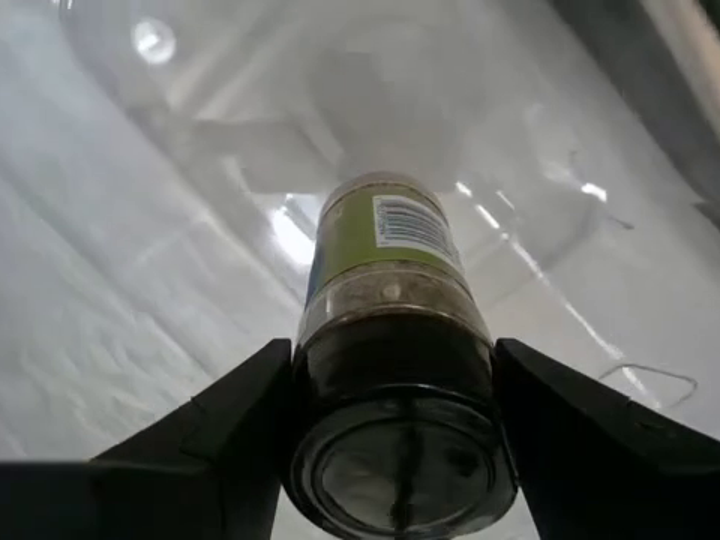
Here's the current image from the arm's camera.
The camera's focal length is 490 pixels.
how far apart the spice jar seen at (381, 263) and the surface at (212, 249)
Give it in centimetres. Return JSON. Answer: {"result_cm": 14.0}
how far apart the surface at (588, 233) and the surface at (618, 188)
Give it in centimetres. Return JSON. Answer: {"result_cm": 2.4}
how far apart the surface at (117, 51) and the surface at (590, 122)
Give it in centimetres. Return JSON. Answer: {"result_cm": 20.6}
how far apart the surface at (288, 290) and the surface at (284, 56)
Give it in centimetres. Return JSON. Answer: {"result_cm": 10.6}
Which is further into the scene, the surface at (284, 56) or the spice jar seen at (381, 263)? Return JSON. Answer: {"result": "surface at (284, 56)"}
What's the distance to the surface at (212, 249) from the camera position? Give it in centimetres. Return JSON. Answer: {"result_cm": 23.2}
